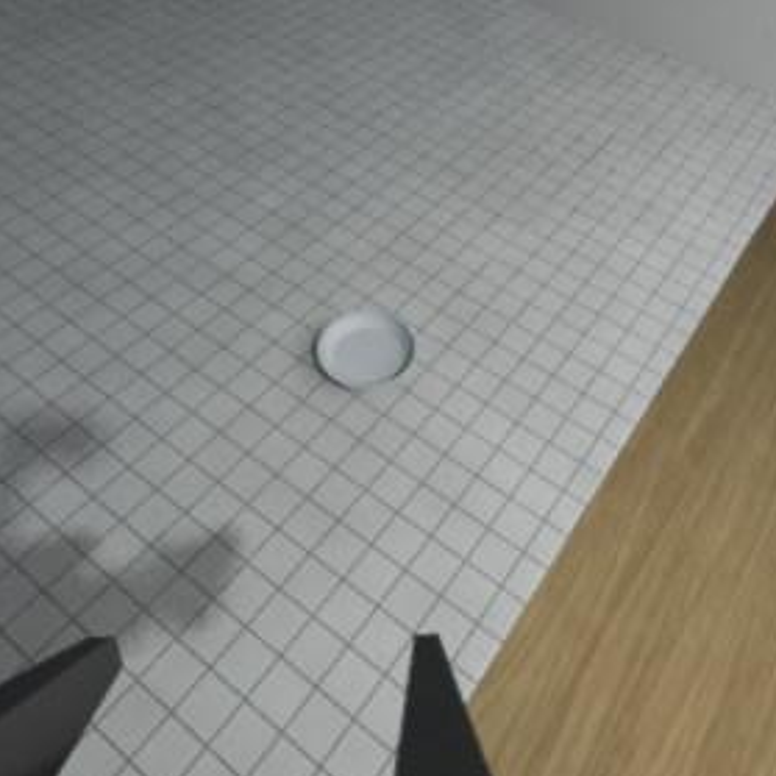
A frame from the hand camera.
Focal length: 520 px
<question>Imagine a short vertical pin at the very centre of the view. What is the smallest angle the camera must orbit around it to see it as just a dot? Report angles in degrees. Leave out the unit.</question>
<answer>35</answer>
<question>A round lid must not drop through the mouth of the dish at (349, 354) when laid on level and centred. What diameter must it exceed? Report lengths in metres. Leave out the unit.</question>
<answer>0.07</answer>
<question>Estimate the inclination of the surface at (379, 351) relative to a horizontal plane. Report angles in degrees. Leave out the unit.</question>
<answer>0</answer>
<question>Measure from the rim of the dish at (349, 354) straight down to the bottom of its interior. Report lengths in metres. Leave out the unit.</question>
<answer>0.01</answer>
